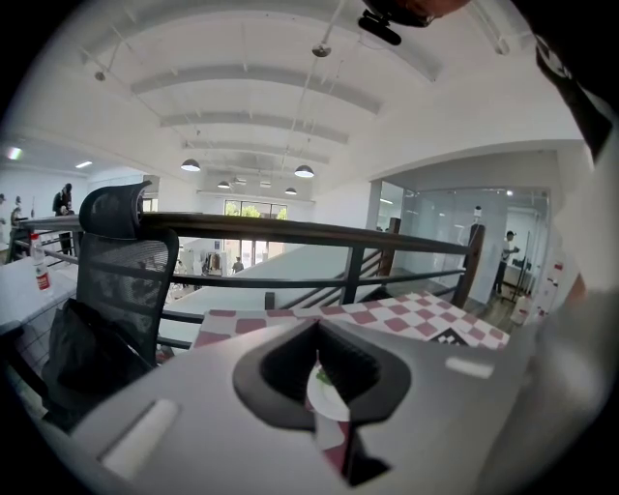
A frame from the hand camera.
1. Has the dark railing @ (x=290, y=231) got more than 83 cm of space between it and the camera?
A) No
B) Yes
A)
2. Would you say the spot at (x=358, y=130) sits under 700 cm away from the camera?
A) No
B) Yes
B)
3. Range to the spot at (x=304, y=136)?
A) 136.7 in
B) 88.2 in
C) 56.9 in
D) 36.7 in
A)
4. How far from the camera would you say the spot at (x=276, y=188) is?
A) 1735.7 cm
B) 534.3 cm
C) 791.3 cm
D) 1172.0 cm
B)
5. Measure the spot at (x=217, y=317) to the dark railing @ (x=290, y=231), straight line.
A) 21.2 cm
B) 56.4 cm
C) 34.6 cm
C)
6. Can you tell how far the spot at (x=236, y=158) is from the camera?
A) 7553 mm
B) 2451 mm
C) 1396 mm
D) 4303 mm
D)
